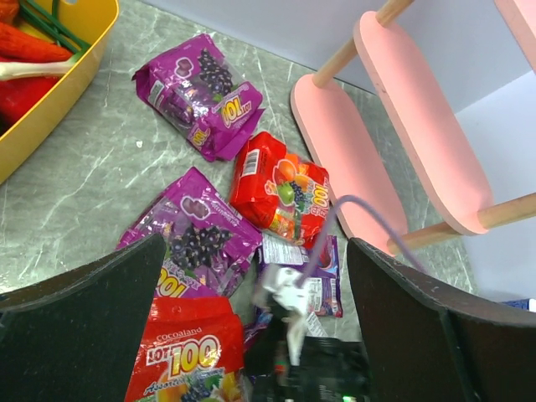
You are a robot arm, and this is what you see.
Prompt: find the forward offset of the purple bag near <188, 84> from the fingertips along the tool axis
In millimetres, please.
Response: Around 323 millimetres forward.

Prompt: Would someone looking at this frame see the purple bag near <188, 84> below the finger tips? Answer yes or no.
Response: No.

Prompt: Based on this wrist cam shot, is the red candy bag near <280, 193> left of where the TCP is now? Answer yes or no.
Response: No

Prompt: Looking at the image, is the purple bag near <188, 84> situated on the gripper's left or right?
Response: Pretty sure it's left.

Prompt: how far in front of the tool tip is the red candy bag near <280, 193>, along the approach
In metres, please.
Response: The red candy bag near <280, 193> is 0.233 metres ahead.

